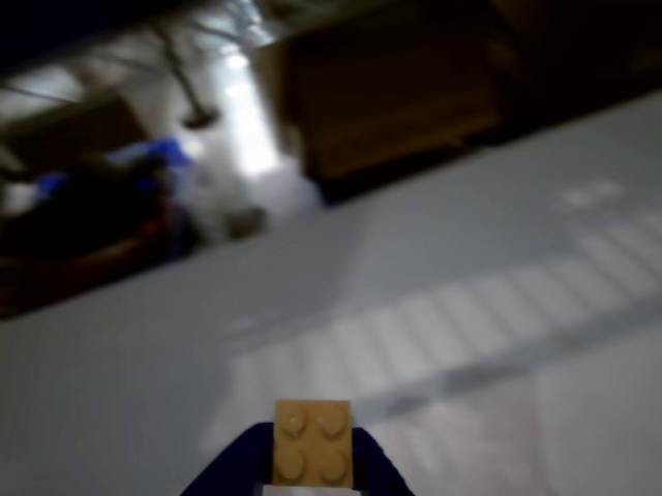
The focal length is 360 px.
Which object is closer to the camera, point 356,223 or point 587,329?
point 587,329

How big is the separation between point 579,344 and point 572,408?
3.7 centimetres

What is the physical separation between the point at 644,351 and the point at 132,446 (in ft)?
1.021

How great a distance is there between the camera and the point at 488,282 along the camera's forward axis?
0.242 m

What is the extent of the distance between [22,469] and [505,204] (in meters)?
0.403

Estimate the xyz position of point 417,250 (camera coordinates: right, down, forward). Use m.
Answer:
(0.067, -0.002, 0.274)

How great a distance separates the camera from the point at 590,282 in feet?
0.737

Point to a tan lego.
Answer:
[312, 455]

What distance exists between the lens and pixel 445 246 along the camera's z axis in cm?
27.0

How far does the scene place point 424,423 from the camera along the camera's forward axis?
0.199m

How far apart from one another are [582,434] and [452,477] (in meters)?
0.068

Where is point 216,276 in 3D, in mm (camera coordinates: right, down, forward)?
(-97, 20, 311)

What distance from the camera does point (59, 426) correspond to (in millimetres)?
259

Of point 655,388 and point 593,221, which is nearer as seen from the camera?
point 655,388

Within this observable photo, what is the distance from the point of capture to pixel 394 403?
21.0 cm

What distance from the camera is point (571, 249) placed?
0.242m

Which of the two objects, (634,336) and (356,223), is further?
(356,223)

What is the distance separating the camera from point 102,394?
0.267 meters
